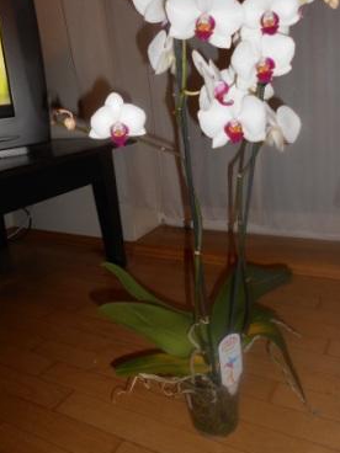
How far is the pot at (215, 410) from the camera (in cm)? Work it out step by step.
Endpoints: (212, 381), (212, 436)
True size ≈ 10.6 cm
Apparent size = 436 - 381 = 55 px
Focal length ≈ 410 px
Depth = focal length × true size / apparent size = 410 × 10.6 / 55 = 79.0 cm
